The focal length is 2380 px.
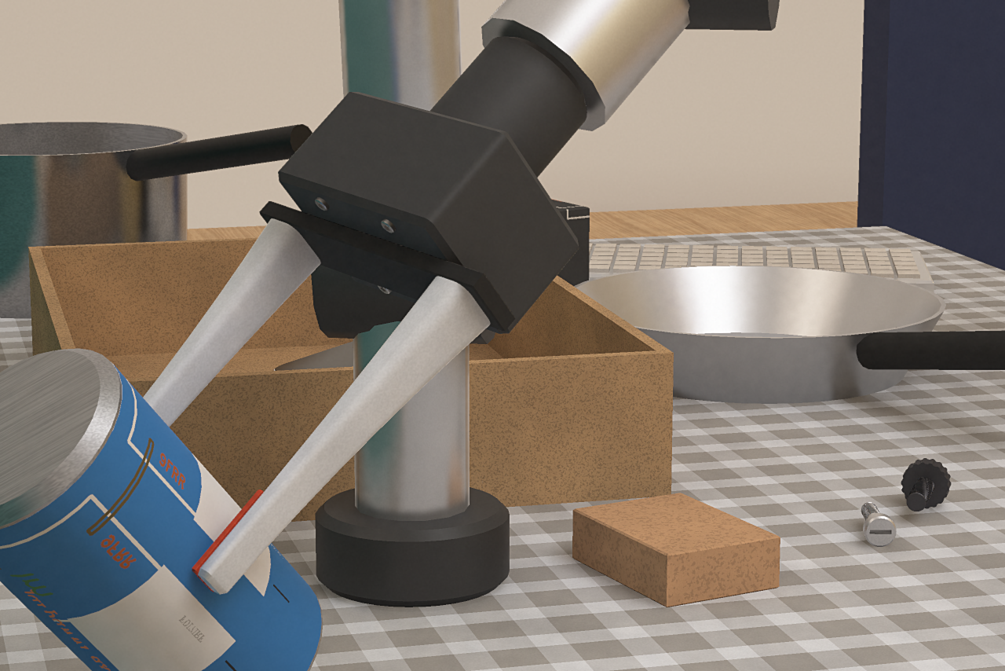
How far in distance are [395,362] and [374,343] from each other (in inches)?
13.17

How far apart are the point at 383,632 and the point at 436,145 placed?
0.335 meters

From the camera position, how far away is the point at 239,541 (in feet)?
2.261

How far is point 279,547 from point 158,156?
574 millimetres

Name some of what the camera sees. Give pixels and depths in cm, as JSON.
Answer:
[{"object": "box", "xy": [676, 549], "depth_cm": 104.5}]

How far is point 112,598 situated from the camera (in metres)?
0.681

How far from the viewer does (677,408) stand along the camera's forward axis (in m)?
1.406

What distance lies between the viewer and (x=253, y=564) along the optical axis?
2.338 feet

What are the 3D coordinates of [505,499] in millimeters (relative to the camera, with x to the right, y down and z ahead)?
(1, 82, 1199)

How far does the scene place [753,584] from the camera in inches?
41.85

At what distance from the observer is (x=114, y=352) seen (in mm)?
1533

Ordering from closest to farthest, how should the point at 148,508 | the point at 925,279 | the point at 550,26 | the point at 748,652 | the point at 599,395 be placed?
the point at 148,508, the point at 550,26, the point at 748,652, the point at 599,395, the point at 925,279

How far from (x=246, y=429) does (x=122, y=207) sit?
0.550 metres

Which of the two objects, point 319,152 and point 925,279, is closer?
point 319,152

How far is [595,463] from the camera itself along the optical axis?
120.7 centimetres

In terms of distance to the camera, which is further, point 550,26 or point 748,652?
point 748,652

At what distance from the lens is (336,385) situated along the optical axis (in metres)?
1.165

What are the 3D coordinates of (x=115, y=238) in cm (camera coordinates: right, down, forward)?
(-27.2, -6.8, 167.3)
